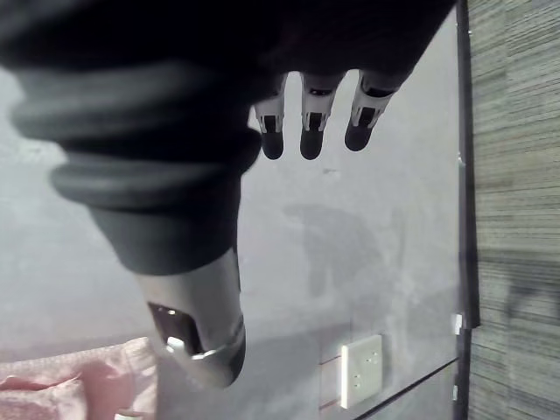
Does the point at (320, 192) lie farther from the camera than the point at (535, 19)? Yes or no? no
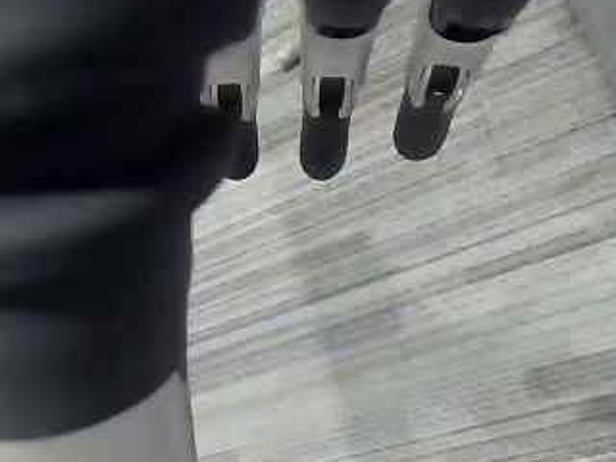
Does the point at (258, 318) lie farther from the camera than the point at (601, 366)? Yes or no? yes
